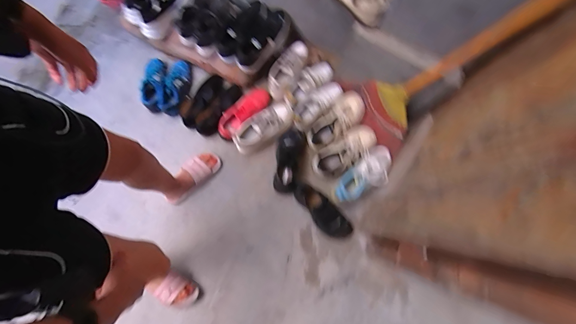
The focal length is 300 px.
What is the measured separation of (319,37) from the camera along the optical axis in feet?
3.588

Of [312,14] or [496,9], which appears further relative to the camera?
[312,14]

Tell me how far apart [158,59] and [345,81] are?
30.29 inches

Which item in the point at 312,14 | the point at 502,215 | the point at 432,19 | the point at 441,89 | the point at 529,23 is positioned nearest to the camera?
the point at 502,215

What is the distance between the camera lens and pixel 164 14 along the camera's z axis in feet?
3.772

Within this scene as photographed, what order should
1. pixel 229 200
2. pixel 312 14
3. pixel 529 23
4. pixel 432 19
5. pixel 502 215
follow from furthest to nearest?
pixel 229 200
pixel 312 14
pixel 432 19
pixel 529 23
pixel 502 215

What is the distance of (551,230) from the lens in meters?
0.357

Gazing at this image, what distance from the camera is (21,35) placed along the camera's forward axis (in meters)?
0.438

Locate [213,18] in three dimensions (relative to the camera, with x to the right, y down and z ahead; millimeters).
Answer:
(-270, -517, 1099)

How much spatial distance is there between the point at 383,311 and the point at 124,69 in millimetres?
1413

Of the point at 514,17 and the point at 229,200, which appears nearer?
the point at 514,17

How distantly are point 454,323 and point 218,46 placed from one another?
128.8cm

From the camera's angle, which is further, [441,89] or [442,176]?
[441,89]

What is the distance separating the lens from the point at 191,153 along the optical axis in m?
1.155

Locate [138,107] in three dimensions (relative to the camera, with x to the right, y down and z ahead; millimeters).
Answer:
(-615, -225, 1254)

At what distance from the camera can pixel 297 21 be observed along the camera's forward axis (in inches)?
44.43

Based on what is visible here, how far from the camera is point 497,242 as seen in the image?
1.430 ft

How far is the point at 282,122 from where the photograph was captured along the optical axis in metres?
1.137

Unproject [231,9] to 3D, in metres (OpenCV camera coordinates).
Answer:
(-0.220, -0.596, 1.190)

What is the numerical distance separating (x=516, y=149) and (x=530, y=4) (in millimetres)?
358

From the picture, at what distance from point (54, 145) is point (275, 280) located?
0.793m

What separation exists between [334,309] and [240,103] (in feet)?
2.628

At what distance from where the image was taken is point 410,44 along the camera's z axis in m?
0.919
